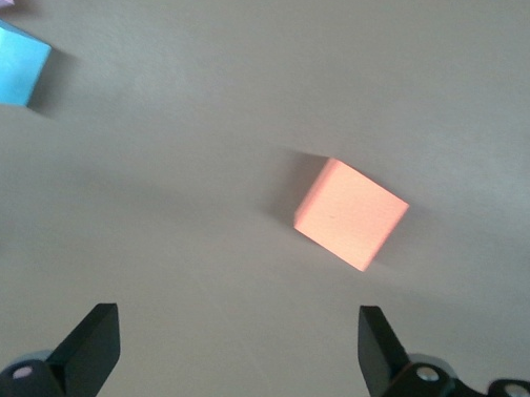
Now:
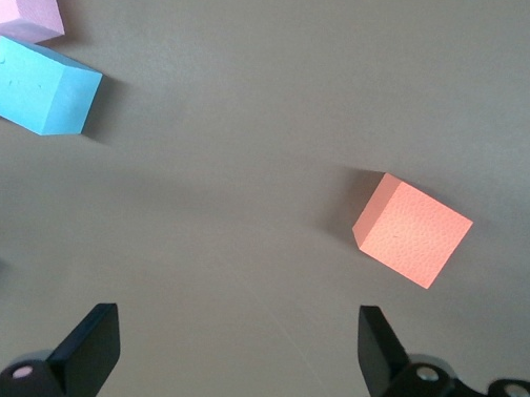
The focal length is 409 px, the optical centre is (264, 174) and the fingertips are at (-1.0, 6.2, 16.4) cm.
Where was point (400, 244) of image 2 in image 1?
[336, 224]
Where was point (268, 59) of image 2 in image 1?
[218, 39]
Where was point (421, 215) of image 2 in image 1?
[359, 198]
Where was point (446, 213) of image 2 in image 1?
[383, 196]
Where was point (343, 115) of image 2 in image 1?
[290, 98]
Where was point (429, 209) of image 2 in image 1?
[368, 192]
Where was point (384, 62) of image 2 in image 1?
[333, 47]
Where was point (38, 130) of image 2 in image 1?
out of view
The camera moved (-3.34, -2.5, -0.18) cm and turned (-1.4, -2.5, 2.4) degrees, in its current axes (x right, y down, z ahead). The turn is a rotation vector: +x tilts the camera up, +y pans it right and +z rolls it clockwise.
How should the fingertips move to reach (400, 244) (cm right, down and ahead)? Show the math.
Match in image 1: (336, 224)
Lens distortion: small
Corrected for the turn = (336, 224) rotated by (1.4, 2.5, -2.4) degrees = (356, 211)
Disparity in x = 356 - 400 = -44 px
Pixels from centre = 356 - 264 = 92 px
Depth = (focal length × move right - pixels from centre × move ahead) / disparity = (409 × (-3.34) - 92 × (-0.18)) / (-44) = (-1366.06 - (-16.56)) / (-44) = -1349.5 / (-44) = 30.7 cm
Right of the camera = (x - centre x) × depth / focal length = (400 - 264) × 30.7 / 409 = 10.2 cm
Down from the camera = (y - centre y) × depth / focal length = (244 - 174) × 30.7 / 409 = 5.3 cm
From the fingertips = (right, down, depth) - fingertips = (10.2, 5.3, 30.7) - (-1.0, 6.2, 16.4) = (11.2, -0.9, 14.3) cm
Between the fingers? no
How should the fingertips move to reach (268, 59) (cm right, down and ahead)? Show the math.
Match in image 1: (218, 39)
Lens distortion: small
Corrected for the turn = (218, 39) rotated by (1.4, 2.5, -2.4) degrees = (230, 30)
Disparity in x = 230 - 268 = -38 px
Pixels from centre = 230 - 264 = -34 px
Depth = (focal length × move right - pixels from centre × move ahead) / disparity = (409 × (-3.34) - (-34) × (-0.18)) / (-38) = (-1366.06 - 6.12) / (-38) = -1372.18 / (-38) = 36.1 cm
Right of the camera = (x - centre x) × depth / focal length = (268 - 264) × 36.1 / 409 = 0.4 cm
Down from the camera = (y - centre y) × depth / focal length = (59 - 174) × 36.1 / 409 = -10.2 cm
From the fingertips = (right, down, depth) - fingertips = (0.4, -10.2, 36.1) - (-1.0, 6.2, 16.4) = (1.4, -16.4, 19.7) cm
Between the fingers? no
